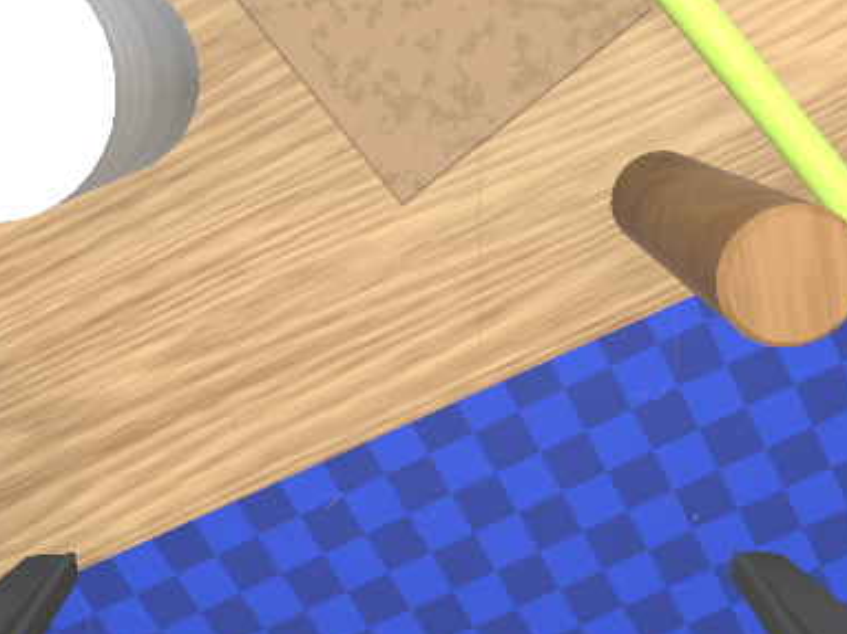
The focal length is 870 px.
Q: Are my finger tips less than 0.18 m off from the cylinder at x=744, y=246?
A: Yes.
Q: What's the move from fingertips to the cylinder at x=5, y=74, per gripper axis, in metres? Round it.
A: 0.07 m to the left, then 0.06 m up, then 0.05 m forward.
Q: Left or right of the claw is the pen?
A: Right.
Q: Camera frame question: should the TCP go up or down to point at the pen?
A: Up.
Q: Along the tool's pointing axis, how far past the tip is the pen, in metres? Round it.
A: 0.10 m.
